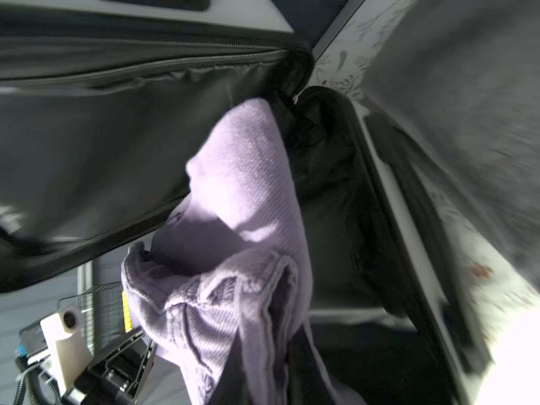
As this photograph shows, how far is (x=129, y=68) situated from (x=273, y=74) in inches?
5.39

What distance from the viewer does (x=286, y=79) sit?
0.799ft

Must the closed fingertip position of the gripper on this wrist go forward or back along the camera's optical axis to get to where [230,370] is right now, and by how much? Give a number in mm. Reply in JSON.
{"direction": "back", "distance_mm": 36}

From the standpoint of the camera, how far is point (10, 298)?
1.985 feet

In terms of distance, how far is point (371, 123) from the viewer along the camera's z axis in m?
0.22

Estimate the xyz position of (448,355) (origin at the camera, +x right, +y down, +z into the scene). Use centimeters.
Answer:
(12.6, 10.1, 16.1)

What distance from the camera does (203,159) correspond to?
0.336 ft

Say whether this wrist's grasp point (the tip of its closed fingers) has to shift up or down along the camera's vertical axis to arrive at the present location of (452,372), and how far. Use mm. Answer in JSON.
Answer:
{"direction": "down", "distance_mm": 62}

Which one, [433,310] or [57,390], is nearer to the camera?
[433,310]

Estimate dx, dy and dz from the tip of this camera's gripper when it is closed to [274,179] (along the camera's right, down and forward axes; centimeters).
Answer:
(0.2, -5.6, -1.2)

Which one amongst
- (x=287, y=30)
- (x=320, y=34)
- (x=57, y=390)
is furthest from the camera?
(x=320, y=34)

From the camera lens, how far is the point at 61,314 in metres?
0.28

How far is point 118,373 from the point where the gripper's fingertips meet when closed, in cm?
28.8

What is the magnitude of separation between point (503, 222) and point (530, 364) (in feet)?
0.40

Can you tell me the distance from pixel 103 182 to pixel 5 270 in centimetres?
20.4

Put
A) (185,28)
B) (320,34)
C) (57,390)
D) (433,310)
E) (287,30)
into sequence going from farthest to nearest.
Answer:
(320,34), (57,390), (287,30), (433,310), (185,28)

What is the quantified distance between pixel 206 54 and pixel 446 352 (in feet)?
0.84

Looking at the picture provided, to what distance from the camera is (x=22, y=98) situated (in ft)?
0.39

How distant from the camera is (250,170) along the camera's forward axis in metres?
0.09

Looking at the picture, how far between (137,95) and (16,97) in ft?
0.19

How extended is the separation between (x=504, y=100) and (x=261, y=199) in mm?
210

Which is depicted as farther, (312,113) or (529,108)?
(312,113)

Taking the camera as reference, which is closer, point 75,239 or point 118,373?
point 118,373

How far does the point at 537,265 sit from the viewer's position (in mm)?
165

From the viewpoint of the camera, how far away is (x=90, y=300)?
676 mm

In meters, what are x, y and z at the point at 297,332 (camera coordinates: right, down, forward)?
(0.010, 0.042, 0.080)

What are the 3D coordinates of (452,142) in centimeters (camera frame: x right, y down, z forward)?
(16.0, -5.0, 19.7)
